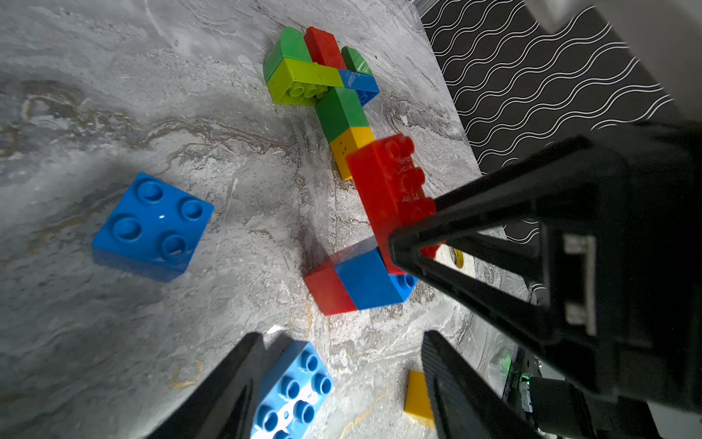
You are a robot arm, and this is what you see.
gripper advance needed to reach the light-blue oblong brick at (293, 388): 1.8cm
gripper advance needed to reach the blue square brick at (152, 224): 2.4cm
claw alignment to the blue square brick at (152, 224): 7.9cm left; 3.7cm up
lateral move to align with the light-blue oblong brick at (293, 388): 2.9cm left
